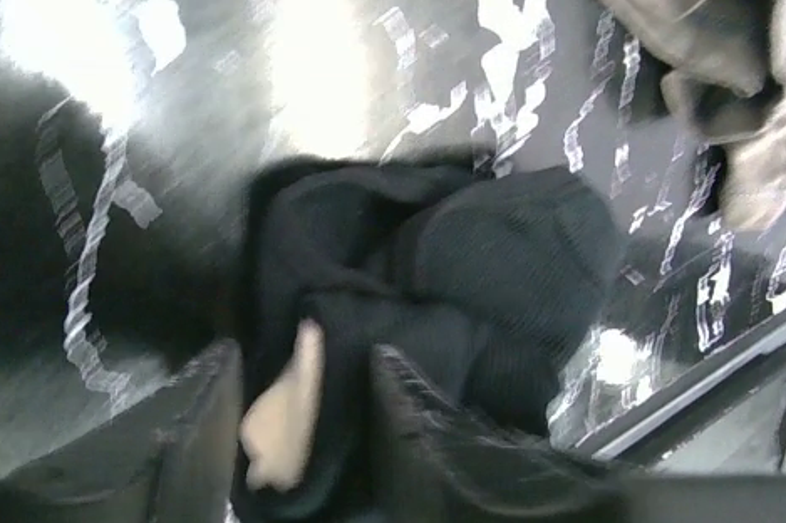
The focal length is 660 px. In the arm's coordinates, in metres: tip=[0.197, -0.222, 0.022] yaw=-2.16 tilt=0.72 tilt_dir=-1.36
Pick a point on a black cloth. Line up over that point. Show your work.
Black cloth: pixel (453, 265)
Where the gripper would land: (304, 352)
Gap right in the image ≈ 0.041 m
Gap up in the image ≈ 0.014 m
Image right, in the arm's axes = (cos(yaw), sin(yaw)) = (cos(-2.16), sin(-2.16)) = (-0.556, -0.831)
Image up, in the arm's axes = (-sin(yaw), cos(yaw)) = (0.831, -0.556)
Move = gap right × image right + gap up × image up = 0.041 × (-0.556, -0.831) + 0.014 × (0.831, -0.556) = (-0.011, -0.042) m
Goal = tip + move = (0.197, -0.222) + (-0.011, -0.042) = (0.186, -0.264) m
Length of the move = √((-0.011)² + (-0.042)²) = 0.043 m
Lined up before moving (within 0.02 m)? 0.043 ≥ 0.02, so no
